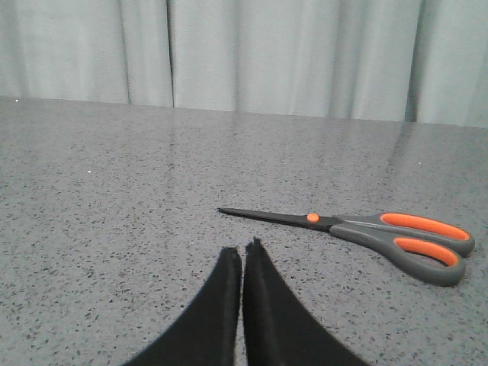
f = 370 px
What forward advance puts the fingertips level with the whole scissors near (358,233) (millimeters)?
Close to 161 mm.
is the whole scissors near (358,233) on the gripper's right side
Yep.
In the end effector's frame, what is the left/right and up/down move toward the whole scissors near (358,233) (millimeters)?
Move 92 mm right and 80 mm down.
